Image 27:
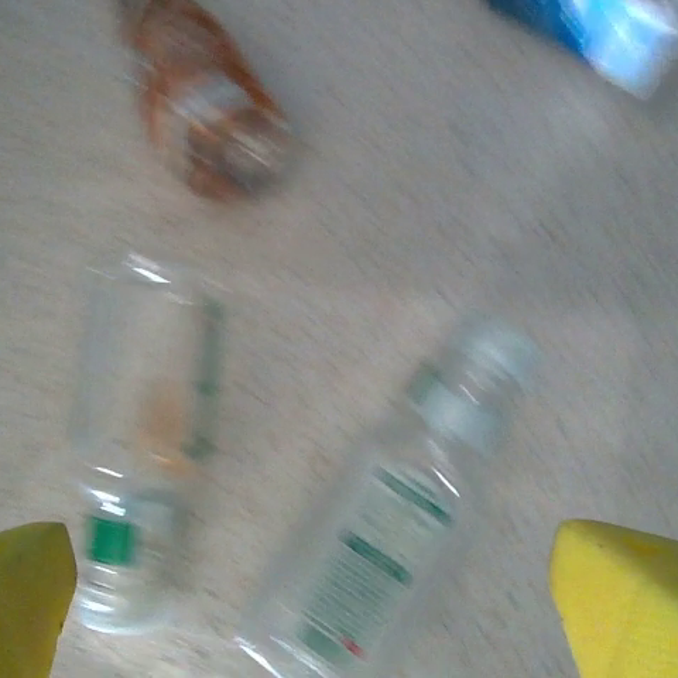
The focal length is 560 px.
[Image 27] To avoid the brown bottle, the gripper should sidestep right.
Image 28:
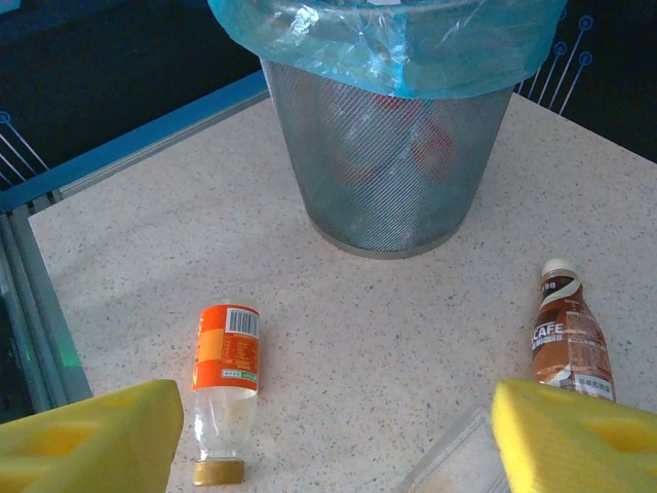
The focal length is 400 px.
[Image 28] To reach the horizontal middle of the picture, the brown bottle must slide left.
